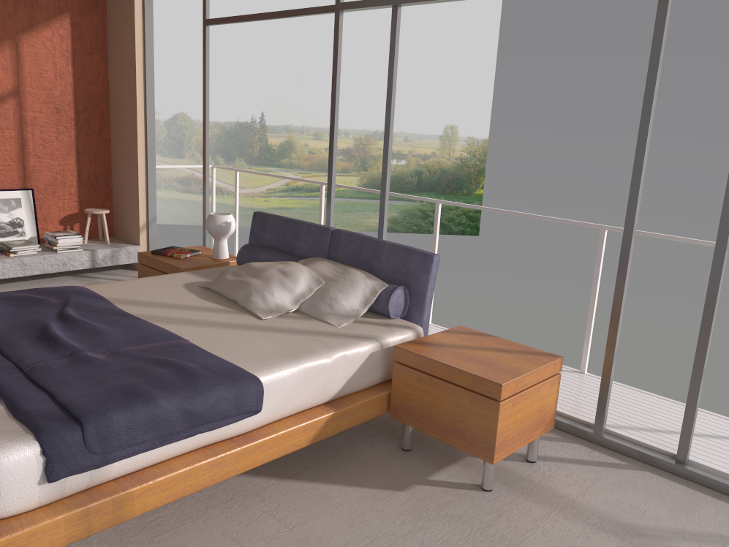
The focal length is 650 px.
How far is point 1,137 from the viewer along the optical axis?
608 centimetres

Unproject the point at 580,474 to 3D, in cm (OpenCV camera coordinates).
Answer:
(107, 100, 321)

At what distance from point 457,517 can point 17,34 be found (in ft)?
19.1

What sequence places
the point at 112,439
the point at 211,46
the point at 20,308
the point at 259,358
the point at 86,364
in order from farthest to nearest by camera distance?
the point at 211,46 → the point at 20,308 → the point at 259,358 → the point at 86,364 → the point at 112,439

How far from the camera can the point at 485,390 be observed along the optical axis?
2879mm

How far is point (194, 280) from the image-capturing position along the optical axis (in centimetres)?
424

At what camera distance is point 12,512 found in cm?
211

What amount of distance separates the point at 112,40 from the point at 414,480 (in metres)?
5.54

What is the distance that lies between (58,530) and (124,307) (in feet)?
5.22

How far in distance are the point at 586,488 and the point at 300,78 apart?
21.3 m

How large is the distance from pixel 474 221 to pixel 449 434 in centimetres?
2198

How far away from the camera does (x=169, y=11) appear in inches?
853

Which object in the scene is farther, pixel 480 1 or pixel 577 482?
pixel 480 1

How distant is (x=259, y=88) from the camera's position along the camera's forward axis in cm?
2258

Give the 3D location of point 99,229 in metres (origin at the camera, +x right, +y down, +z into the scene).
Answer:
(-2.76, -0.46, 6.76)

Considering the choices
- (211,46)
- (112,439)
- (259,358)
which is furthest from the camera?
(211,46)

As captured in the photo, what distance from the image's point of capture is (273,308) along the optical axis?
3612 millimetres

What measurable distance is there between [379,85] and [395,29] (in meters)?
19.5

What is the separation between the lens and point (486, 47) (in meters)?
23.1

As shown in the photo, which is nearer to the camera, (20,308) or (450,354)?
(450,354)

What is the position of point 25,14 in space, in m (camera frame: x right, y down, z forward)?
(-3.14, -2.40, 6.01)

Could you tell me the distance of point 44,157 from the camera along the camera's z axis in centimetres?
639

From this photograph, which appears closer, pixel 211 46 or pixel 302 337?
pixel 302 337
